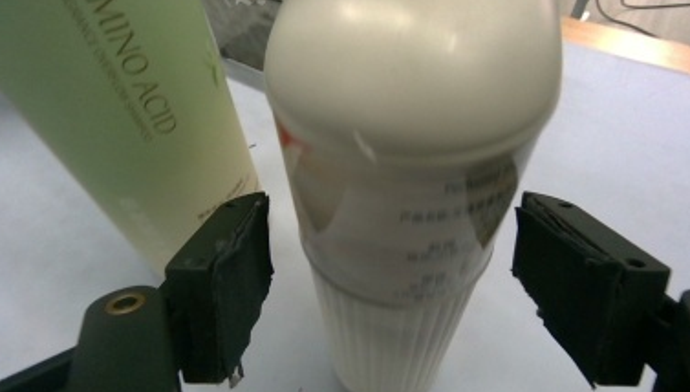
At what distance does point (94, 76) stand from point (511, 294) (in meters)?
0.216

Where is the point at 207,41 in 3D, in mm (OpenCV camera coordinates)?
(-54, -61, 158)

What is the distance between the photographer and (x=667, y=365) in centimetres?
6.3

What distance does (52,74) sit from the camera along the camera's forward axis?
0.401 ft

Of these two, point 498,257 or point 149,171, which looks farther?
point 498,257

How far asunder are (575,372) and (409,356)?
10.8 centimetres

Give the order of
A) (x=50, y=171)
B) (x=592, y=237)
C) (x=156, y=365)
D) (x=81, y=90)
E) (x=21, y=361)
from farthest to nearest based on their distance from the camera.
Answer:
1. (x=50, y=171)
2. (x=21, y=361)
3. (x=81, y=90)
4. (x=592, y=237)
5. (x=156, y=365)

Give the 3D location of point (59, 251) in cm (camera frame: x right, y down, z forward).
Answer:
(-18.0, 3.5, 25.5)

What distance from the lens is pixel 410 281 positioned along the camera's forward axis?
0.105 metres

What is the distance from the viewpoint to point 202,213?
18.8 centimetres

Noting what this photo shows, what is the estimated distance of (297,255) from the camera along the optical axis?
0.242m

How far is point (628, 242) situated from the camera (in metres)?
0.074

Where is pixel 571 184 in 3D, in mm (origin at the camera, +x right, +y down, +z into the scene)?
(155, -8, 265)

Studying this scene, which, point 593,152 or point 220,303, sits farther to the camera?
point 593,152

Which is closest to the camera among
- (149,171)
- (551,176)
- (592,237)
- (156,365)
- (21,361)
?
(156,365)

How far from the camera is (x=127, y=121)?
142 millimetres

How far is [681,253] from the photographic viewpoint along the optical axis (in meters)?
0.227

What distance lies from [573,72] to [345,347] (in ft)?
1.068

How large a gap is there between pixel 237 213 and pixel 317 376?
137 millimetres

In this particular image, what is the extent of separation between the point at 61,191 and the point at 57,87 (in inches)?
7.85

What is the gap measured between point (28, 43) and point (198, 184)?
0.254ft

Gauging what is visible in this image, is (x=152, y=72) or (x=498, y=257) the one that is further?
(x=498, y=257)

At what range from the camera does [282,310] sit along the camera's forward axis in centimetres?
22.1
